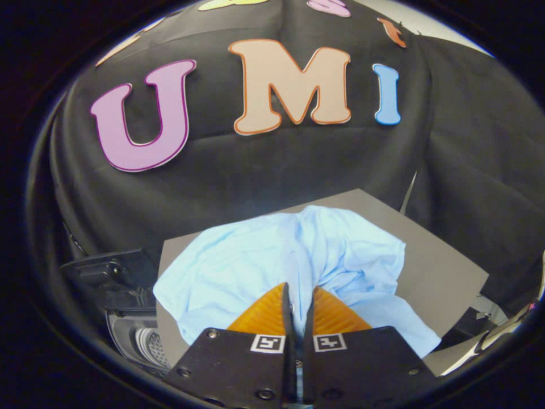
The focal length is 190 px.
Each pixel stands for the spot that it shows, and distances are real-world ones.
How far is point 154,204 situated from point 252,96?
0.40m

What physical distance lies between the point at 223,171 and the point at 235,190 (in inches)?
2.85

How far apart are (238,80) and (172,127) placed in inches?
7.38

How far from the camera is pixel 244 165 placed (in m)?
0.47

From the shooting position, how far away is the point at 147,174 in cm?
39.7

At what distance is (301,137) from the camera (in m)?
0.46

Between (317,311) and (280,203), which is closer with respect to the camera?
(317,311)

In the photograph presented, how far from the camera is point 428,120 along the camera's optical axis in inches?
20.58

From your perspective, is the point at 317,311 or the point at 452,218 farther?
the point at 452,218

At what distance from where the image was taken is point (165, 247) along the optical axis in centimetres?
24.9

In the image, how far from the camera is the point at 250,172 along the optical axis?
1.580 ft

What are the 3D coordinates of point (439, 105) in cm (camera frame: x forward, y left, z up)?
(47.1, -74.6, 56.5)

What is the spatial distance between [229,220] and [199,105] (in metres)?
0.37

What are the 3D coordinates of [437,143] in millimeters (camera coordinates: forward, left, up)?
(574, -759, 356)

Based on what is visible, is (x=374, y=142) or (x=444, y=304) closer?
(x=444, y=304)

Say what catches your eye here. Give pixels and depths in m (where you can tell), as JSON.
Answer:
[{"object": "light blue garment", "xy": [252, 267]}, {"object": "grey board", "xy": [445, 267], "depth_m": 0.135}, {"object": "washing machine", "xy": [133, 329]}]

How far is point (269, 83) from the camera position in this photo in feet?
1.10

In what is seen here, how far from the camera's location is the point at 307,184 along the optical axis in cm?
55.0
